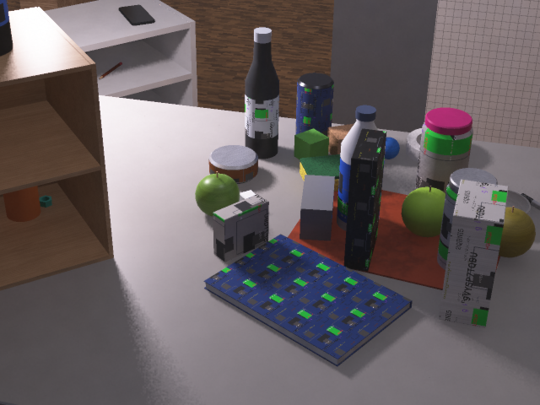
From the viewpoint of this photo, the cube at (310, 144) is one hundred fifty-nine centimetres away.
The can at (234, 163) and the jar at (443, 147) sit about thirty-five centimetres from each other.
In this image, the depth of the spot at (322, 282) is roughly one hundred thirty centimetres.
Checking the can at (234, 163) against the spot at (353, 183), the one with less depth is the spot at (353, 183).
The estimated depth of the jar at (443, 147) from the camera is one hundred forty-five centimetres.
From where the picture was taken, the book at (309, 298) is about one hundred twenty-seven centimetres away.
Looking through the camera, the spot at (29, 236) is about one hundred forty centimetres away.
